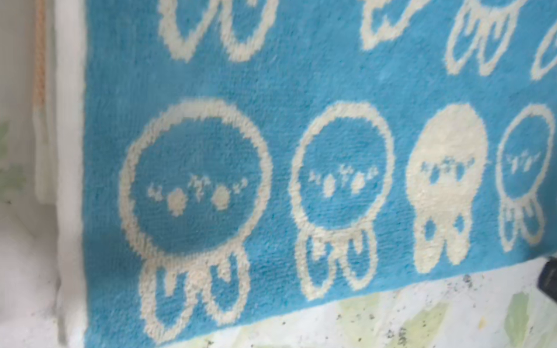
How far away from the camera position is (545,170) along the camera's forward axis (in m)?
0.23

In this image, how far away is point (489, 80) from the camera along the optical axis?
7.13 inches

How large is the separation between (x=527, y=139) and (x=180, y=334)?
0.18m

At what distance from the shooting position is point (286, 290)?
0.466ft

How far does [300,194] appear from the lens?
0.445 feet

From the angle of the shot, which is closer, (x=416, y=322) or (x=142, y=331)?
(x=142, y=331)

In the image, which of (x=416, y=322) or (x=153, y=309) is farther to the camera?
(x=416, y=322)

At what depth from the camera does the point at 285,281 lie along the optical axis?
0.461 feet

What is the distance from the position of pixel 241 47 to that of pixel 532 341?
1.097 ft

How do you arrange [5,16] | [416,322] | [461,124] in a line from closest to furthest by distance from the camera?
1. [5,16]
2. [461,124]
3. [416,322]

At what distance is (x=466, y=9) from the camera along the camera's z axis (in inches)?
6.26

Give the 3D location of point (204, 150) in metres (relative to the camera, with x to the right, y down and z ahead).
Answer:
(-0.022, -0.006, 0.111)

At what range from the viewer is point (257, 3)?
0.11 m

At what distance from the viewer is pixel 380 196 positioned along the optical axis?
0.522ft

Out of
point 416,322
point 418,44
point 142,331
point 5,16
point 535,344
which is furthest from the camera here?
point 535,344

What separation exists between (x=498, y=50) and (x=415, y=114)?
0.05 meters

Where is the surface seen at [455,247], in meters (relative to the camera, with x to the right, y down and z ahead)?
(0.075, 0.031, 0.196)

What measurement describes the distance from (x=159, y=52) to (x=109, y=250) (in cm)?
5.1

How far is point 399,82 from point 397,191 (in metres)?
0.04

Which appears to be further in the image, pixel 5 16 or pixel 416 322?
pixel 416 322

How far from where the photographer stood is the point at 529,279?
1.001 feet

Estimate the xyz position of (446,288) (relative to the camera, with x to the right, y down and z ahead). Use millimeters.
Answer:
(90, 60, 244)

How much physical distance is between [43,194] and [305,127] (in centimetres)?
8.1
